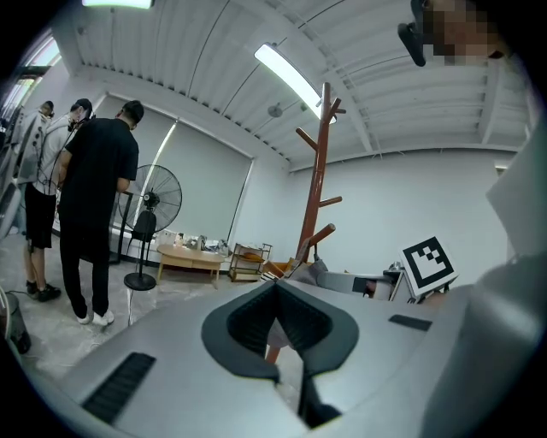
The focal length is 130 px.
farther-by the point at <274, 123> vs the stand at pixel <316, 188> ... 1.68 metres
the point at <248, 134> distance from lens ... 2.41 metres
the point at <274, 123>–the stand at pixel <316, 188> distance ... 2.34 metres
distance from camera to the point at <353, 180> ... 2.04 metres
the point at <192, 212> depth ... 2.12 metres
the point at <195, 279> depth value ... 1.81 metres
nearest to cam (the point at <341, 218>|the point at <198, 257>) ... the point at <198, 257>
